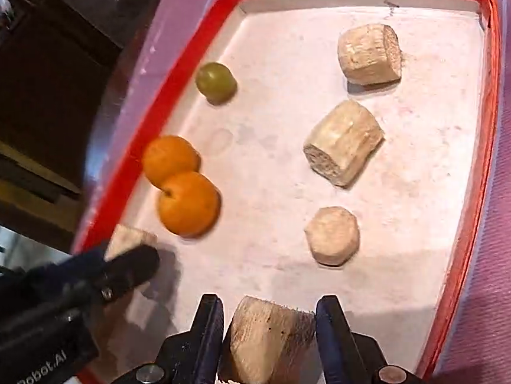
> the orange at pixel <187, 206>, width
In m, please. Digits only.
0.034
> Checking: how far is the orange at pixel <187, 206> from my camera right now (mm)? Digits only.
187
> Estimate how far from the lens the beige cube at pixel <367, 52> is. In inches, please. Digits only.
6.5
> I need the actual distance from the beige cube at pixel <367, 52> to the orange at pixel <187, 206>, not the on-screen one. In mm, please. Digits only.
123
